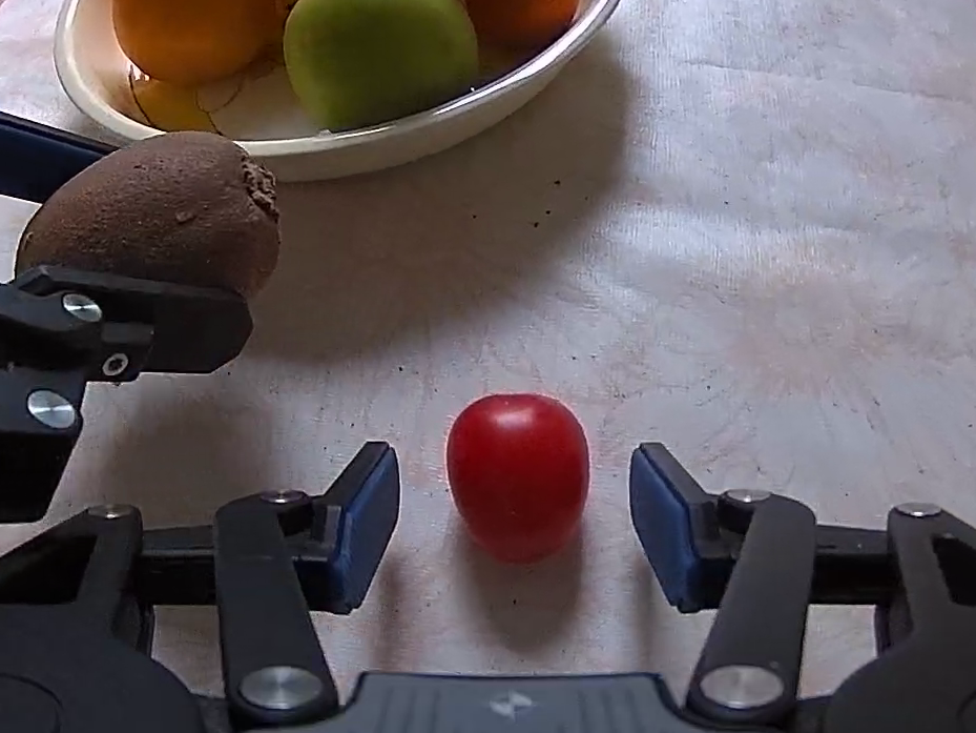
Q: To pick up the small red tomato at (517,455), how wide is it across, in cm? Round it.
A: 3 centimeters
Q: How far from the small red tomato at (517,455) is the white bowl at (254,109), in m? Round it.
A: 0.15 meters
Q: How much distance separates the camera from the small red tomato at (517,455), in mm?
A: 155 millimeters
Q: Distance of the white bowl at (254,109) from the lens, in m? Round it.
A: 0.24 meters
